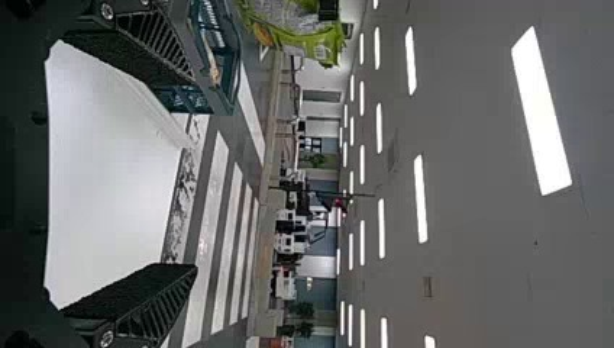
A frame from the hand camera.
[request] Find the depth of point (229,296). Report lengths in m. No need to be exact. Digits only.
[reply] 4.57
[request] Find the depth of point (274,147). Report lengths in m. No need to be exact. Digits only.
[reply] 7.90
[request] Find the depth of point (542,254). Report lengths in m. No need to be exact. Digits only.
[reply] 2.13
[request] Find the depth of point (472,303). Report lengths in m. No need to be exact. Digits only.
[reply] 2.99
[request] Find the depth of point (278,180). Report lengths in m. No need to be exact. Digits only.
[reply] 7.23
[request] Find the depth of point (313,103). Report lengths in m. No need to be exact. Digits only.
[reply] 12.37
